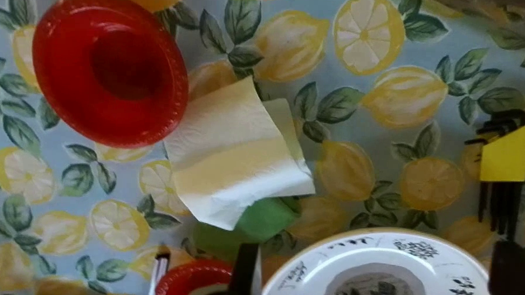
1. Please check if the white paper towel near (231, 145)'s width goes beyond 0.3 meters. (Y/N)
N
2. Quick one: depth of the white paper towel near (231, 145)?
46.3 centimeters
